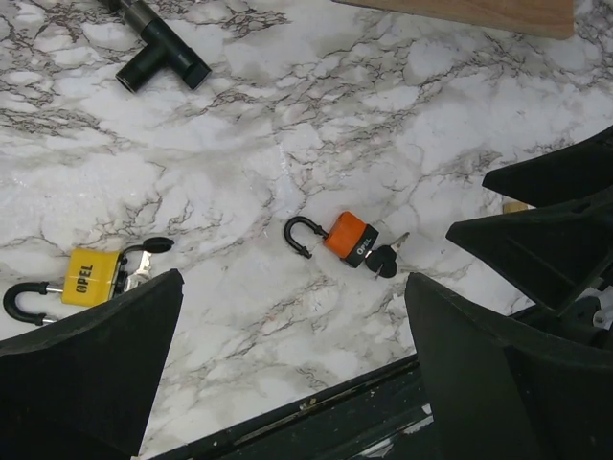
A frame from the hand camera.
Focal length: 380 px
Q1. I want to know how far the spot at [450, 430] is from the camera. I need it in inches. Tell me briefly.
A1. Relative to the camera, the spot at [450, 430] sits at a depth of 4.1 in.

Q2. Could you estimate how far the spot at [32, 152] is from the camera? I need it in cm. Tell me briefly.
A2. From the lens, the spot at [32, 152] is about 29.5 cm away.

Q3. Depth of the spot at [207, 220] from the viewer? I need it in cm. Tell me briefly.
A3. Along the camera's viewing axis, the spot at [207, 220] is 34.6 cm out.

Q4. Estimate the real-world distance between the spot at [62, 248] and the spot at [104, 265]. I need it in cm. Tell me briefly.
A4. Measured point to point, the spot at [62, 248] and the spot at [104, 265] are 4.6 cm apart.

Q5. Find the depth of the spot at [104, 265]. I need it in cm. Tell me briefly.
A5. The spot at [104, 265] lies at roughly 29.1 cm from the camera.

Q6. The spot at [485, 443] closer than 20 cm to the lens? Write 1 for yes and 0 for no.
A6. 1

